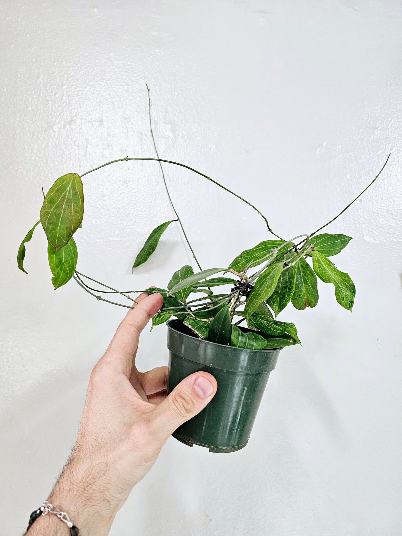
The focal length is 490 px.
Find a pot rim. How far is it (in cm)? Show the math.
Position in the image: (216, 344)
Edges: (168, 327), (281, 349)
Span in the image = √((281 − 168)² + (349 − 327)²) = 115 px
Actual span ≈ 10.2 cm
Depth = focal length × actual span ÷ span in the image = 490 × 10.2 ÷ 115 = 43.5 cm
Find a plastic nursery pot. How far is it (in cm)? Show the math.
Position in the image: (229, 394)
Edges: (179, 321), (239, 449)
Span in the image = √((239 − 179)² + (449 − 321)²) = 141 px
Actual span ≈ 13.2 cm
Depth = focal length × actual span ÷ span in the image = 490 × 13.2 ÷ 141 = 45.9 cm
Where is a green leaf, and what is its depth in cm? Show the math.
Position in the image: (63, 210)
Edges: (54, 250), (71, 173)
Span in the image = √((71 − 54)² + (250 − 173)²) = 79 px
Actual span ≈ 6.0 cm
Depth = focal length × actual span ÷ span in the image = 490 × 6.0 ÷ 79 = 37.2 cm
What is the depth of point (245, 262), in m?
0.465
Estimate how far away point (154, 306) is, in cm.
48.0
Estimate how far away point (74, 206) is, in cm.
36.9
